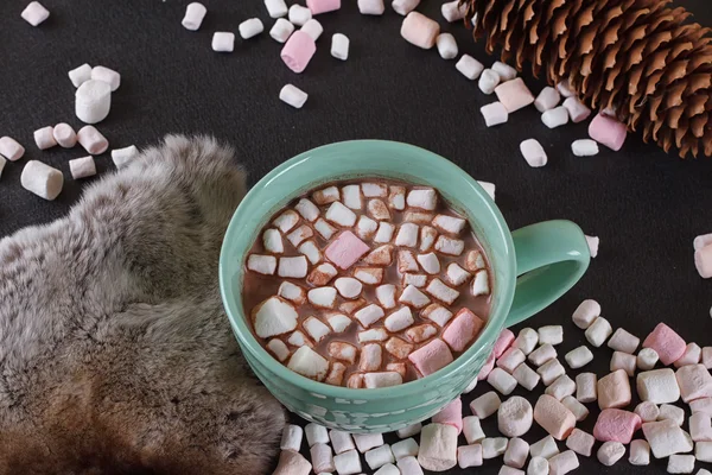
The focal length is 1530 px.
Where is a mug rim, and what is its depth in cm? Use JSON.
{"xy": [320, 177], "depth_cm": 61.7}
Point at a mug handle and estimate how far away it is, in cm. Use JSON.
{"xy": [546, 265], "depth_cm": 60.3}
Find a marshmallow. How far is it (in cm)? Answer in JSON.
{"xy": [666, 438], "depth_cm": 63.6}
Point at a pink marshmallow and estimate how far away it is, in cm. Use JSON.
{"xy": [616, 425], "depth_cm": 63.9}
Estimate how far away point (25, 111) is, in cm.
72.1
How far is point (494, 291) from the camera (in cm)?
59.3
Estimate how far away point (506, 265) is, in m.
0.581
